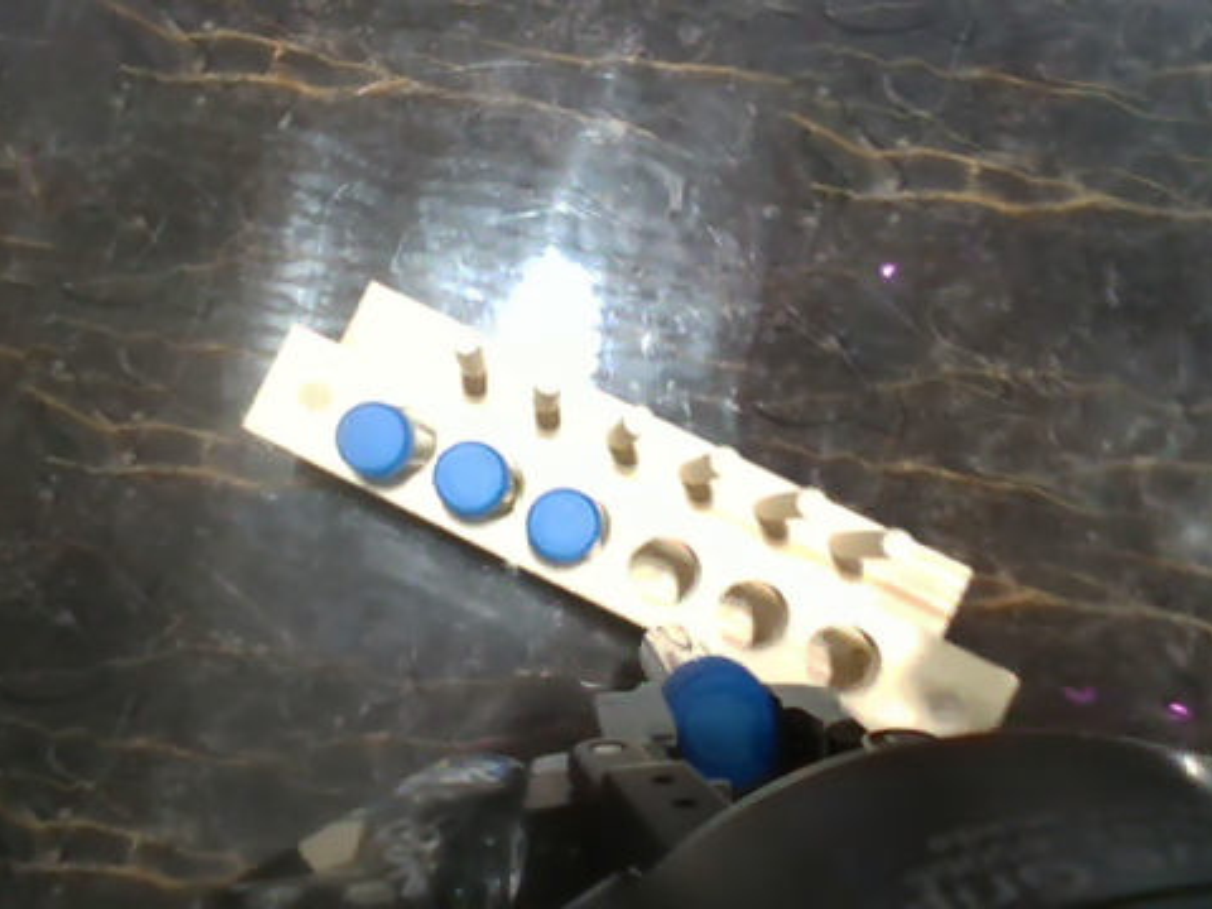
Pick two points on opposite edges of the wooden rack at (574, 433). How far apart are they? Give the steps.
Physical size ~ 23.5 cm
Opposite edges: (281, 347), (1016, 693)
Size in pixels = sqrt((1016 - 281)**2 + (693 - 347)**2) = 812 px
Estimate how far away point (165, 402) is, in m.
0.418
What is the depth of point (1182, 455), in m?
0.413
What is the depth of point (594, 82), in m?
0.420
